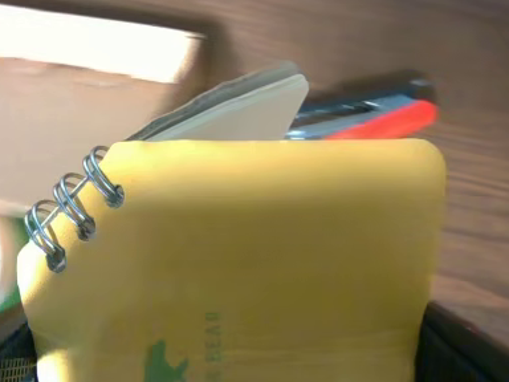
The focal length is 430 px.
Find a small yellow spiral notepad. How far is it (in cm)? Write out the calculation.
Location: (232, 305)
Opposite edges: (19, 279), (430, 279)
Span in the image = 430 - 19 = 411 px
Real span ~ 7.9 cm
Distance = focal length * real span / span in the image = 430 * 7.9 / 411 = 8.3 cm
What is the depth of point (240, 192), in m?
0.08
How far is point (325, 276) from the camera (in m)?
0.08
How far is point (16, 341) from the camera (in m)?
0.07
